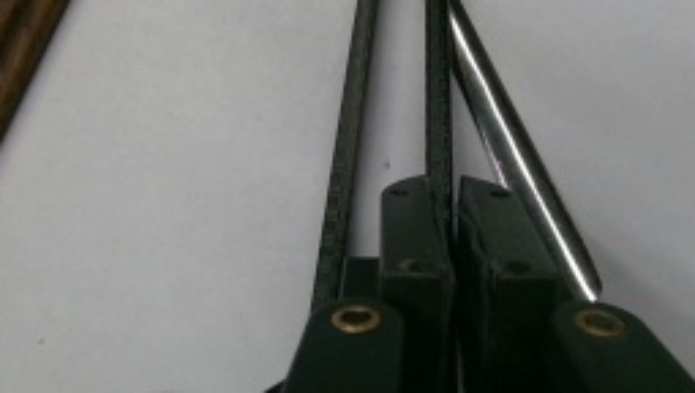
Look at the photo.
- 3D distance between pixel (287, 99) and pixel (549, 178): 0.057 m
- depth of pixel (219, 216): 0.122 m
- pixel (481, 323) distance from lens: 0.075 m
